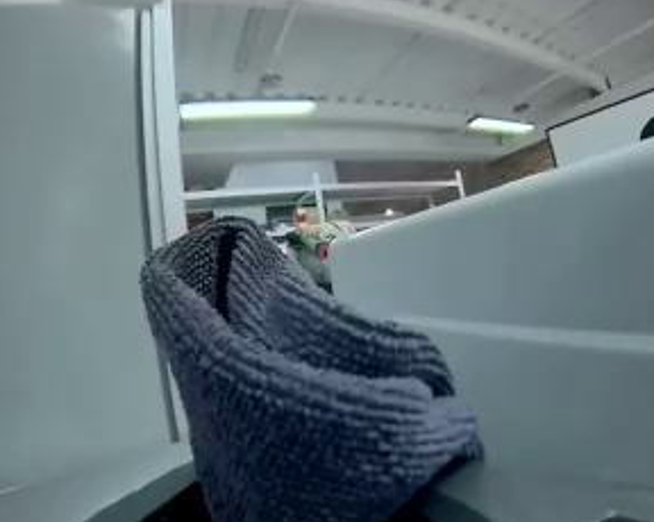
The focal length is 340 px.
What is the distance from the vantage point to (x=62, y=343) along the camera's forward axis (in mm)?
370

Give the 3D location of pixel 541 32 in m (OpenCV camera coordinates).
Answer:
(2.157, -2.191, 2.765)

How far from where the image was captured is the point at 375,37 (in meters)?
2.68

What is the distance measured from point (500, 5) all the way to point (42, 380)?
357.7cm

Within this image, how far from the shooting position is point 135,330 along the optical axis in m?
0.42

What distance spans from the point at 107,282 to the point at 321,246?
130.9cm

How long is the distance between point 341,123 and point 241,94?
1.34 metres

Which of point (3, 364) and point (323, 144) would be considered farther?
point (323, 144)

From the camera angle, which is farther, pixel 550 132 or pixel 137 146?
pixel 550 132

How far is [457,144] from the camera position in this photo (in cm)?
480.4

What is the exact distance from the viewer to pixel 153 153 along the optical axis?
17.81 inches

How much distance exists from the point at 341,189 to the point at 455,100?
2.09 metres

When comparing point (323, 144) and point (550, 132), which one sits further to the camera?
point (323, 144)

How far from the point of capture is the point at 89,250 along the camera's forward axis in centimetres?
39.8

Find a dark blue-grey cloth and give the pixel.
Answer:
[296,409]

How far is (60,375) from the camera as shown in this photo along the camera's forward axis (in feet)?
1.20

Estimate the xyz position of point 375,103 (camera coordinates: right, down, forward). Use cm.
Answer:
(62.1, -190.3, 394.7)

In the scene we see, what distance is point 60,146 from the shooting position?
38.0cm
